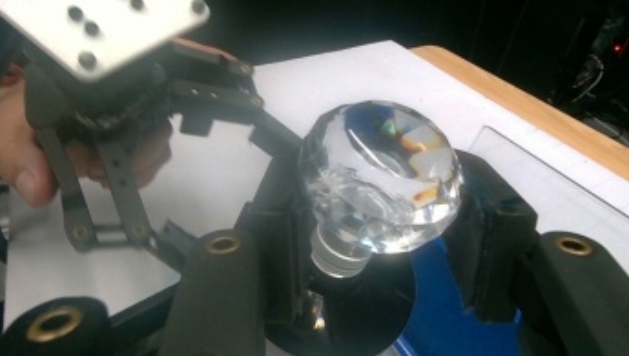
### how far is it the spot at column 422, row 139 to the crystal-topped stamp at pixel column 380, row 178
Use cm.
1.6

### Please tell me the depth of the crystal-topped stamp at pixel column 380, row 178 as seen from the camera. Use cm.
7.8

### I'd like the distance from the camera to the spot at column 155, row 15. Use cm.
16.3

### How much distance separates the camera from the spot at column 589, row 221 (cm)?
21.5

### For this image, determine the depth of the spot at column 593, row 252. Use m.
0.065

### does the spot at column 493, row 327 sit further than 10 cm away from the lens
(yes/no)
Yes

